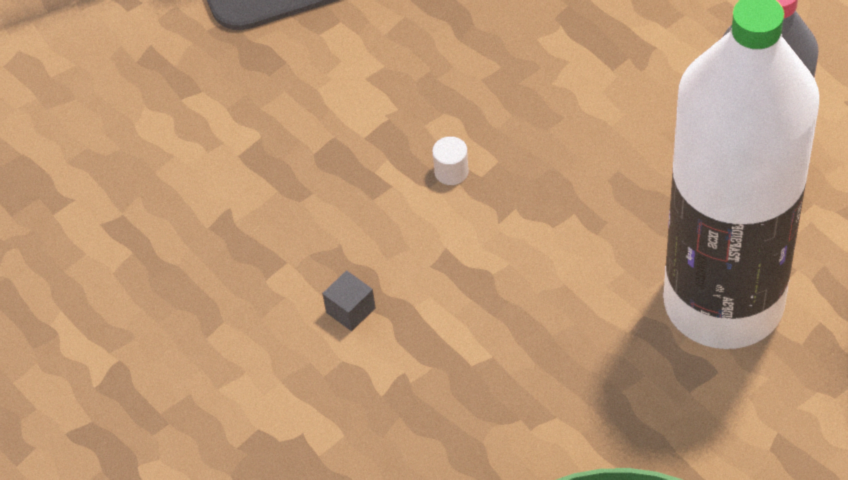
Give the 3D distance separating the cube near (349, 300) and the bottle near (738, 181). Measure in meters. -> 0.32
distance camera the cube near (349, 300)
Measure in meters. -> 1.39
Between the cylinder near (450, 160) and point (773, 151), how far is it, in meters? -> 0.33
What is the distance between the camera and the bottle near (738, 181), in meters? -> 1.22
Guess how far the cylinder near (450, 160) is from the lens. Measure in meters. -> 1.46
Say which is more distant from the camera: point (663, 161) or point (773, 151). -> point (663, 161)
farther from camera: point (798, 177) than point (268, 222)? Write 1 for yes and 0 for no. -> 0
